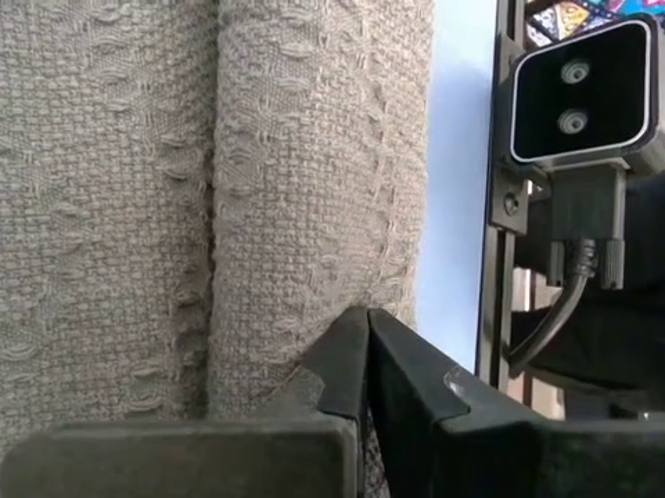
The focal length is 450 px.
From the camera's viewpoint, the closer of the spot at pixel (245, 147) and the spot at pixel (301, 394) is the spot at pixel (301, 394).
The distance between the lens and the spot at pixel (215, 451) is 35 mm.
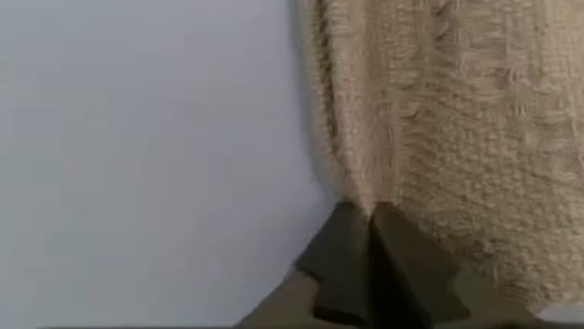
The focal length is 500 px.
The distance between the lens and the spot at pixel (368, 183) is 105 mm.
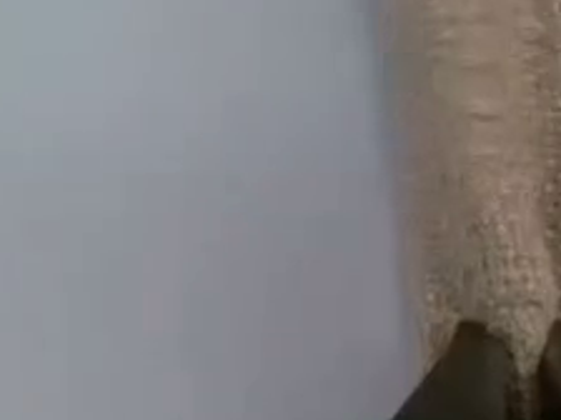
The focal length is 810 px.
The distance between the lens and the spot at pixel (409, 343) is 108 mm.
